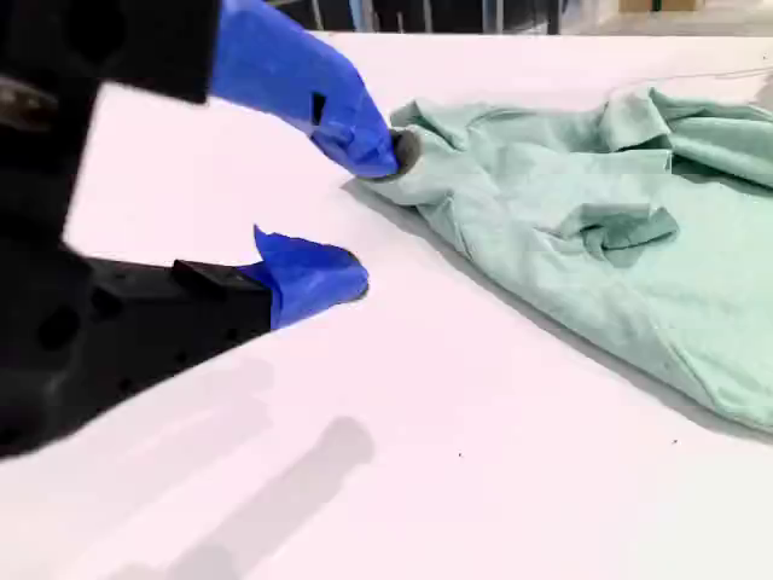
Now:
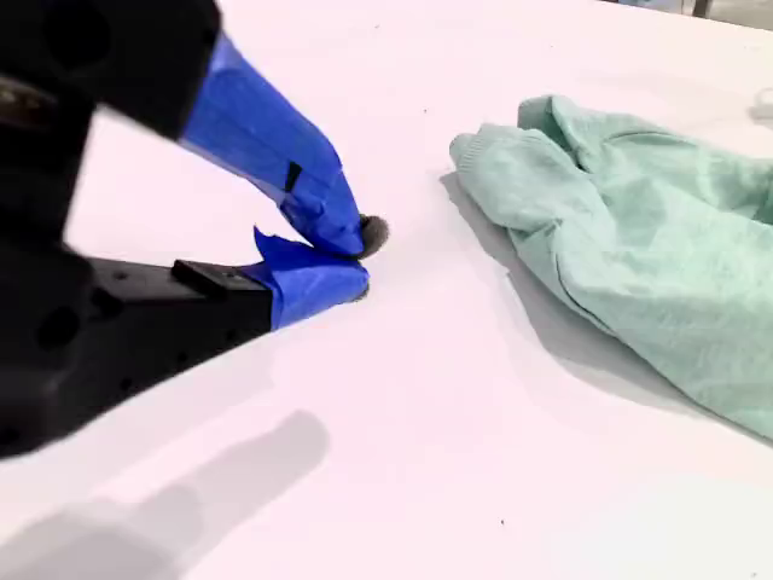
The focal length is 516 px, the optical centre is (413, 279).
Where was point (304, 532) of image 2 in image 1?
[280, 523]
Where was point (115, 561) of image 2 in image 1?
out of view
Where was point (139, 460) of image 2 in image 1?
[98, 501]
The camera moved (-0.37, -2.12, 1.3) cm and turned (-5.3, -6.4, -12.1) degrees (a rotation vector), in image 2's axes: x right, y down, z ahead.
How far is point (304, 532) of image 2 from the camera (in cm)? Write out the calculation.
Same point in image 1: (280, 523)
Lens distortion: too large to triangulate
Estimated depth ≈ 13.6 cm
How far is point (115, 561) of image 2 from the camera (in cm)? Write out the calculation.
Same point in image 1: out of view, so can't triangulate
Estimated depth ≈ 13.1 cm
